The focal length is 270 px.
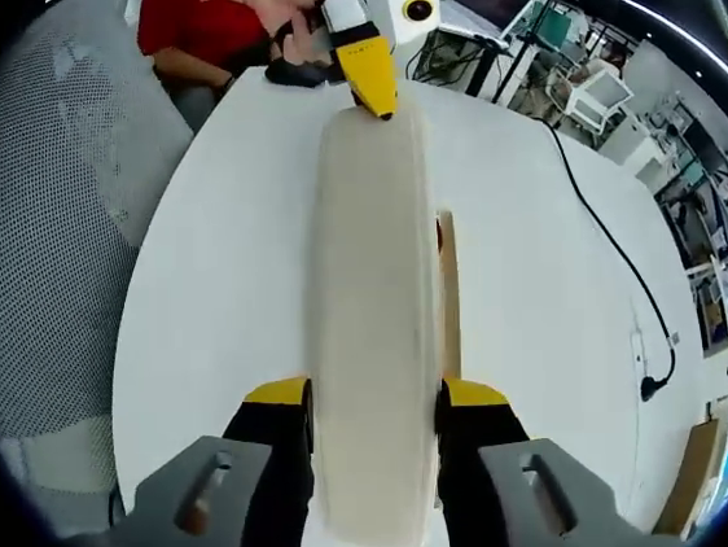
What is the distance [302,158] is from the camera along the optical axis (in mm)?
260

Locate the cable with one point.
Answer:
(602, 228)

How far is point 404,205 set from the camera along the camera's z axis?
0.111 meters

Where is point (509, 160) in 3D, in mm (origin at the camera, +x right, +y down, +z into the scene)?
(208, -160, 327)

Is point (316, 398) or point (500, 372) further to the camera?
point (500, 372)

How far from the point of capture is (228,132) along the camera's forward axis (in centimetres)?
26.5

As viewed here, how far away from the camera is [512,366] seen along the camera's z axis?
200 mm

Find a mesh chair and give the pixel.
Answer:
(45, 215)

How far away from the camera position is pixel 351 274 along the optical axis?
4.34 inches

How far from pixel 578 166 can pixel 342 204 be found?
0.540 meters

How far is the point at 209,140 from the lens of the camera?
25.6 centimetres

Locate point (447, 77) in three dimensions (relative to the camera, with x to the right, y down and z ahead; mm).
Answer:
(759, -1784, 1947)

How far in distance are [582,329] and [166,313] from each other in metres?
0.399

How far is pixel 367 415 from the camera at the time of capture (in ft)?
0.322

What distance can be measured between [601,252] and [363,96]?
39.5cm

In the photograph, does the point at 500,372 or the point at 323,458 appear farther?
the point at 500,372

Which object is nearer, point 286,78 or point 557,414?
point 557,414

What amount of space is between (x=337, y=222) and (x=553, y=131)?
0.544m

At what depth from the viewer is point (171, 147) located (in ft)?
0.754

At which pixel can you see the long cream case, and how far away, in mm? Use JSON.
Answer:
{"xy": [376, 280], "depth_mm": 107}

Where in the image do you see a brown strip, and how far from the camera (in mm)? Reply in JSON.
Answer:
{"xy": [450, 293], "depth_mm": 200}
